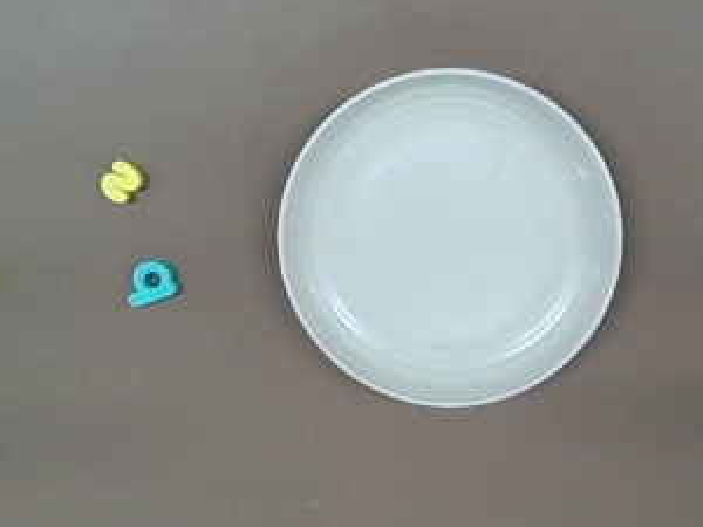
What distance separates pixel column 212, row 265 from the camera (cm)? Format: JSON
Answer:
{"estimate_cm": 57.0}
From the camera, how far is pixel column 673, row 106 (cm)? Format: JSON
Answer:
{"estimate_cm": 51.0}
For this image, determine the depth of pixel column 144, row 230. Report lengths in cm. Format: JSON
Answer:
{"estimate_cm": 57.1}
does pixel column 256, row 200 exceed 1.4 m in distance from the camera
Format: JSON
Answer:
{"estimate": false}
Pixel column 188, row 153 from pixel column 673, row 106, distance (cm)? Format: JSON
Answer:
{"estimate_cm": 28.7}
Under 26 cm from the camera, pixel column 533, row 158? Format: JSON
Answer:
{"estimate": false}
